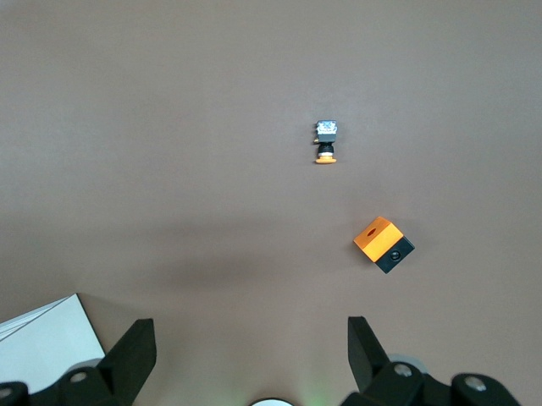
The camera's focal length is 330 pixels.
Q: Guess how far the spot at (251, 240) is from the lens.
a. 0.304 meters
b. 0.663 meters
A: b.
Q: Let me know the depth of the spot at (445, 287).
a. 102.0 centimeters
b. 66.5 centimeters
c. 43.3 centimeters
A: b.
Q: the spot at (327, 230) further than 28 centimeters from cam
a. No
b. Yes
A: b.
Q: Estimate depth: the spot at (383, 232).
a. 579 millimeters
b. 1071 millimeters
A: a.
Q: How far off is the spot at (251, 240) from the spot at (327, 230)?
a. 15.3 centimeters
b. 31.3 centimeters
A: a.
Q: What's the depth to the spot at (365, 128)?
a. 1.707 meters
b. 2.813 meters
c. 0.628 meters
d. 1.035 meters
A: c.
